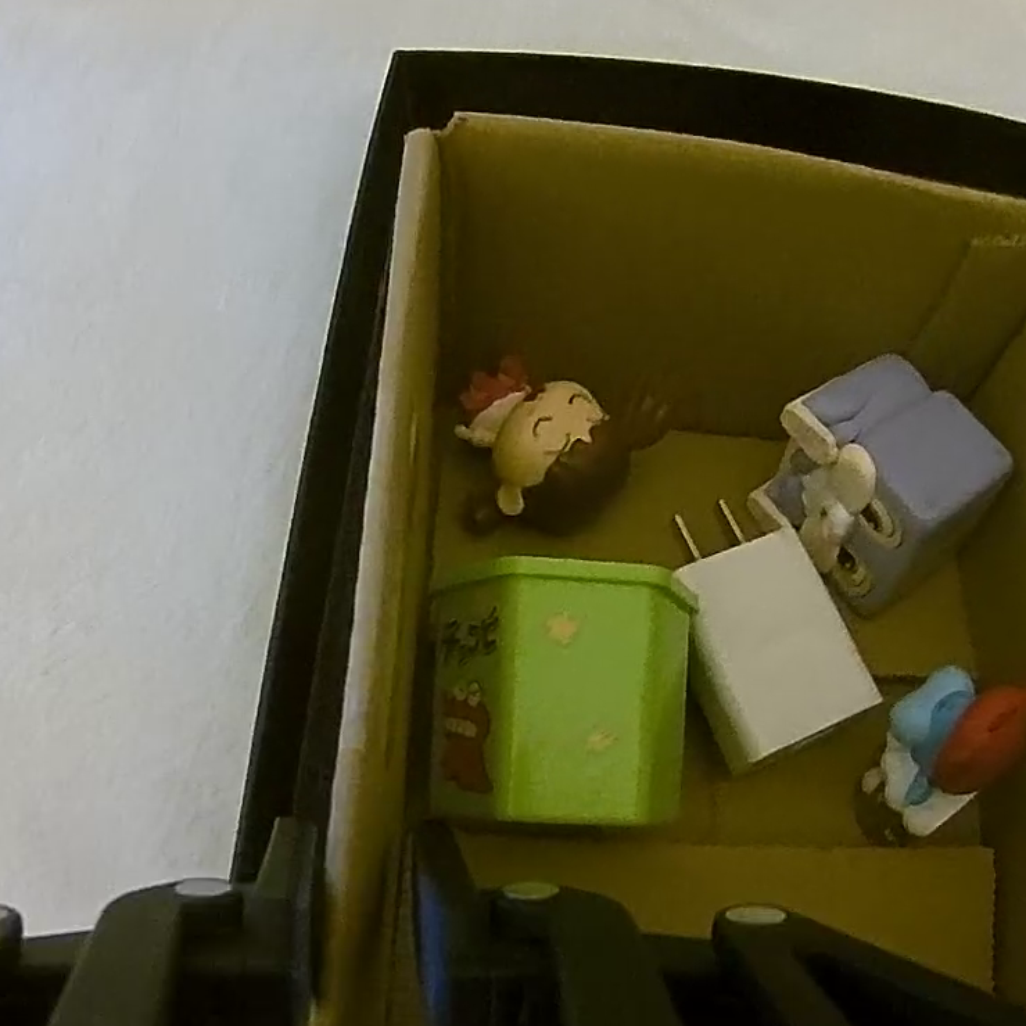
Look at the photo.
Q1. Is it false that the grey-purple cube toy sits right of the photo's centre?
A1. No.

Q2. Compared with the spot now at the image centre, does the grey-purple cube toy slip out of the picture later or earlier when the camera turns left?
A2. Earlier.

